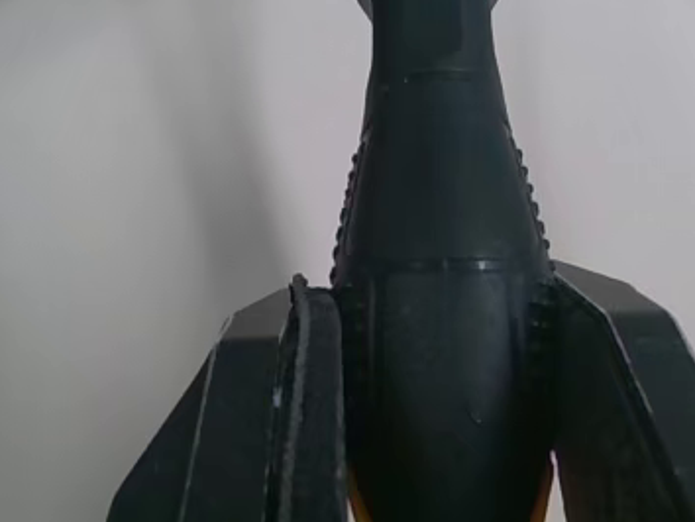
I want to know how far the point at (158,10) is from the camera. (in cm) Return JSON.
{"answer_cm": 17.0}
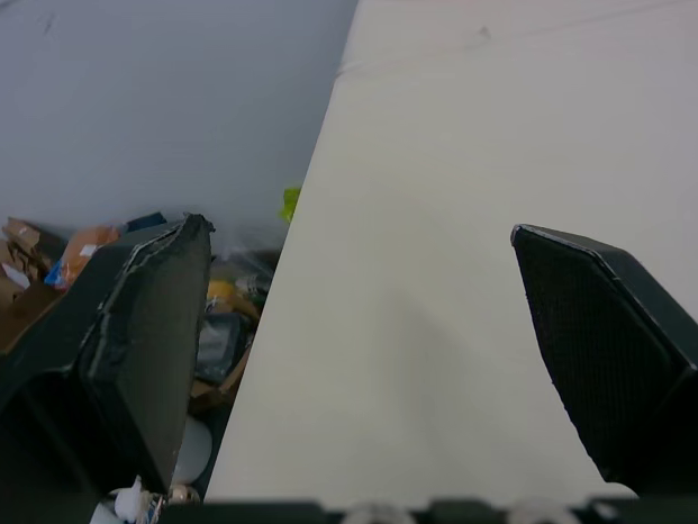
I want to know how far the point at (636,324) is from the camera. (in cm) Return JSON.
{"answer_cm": 6.3}
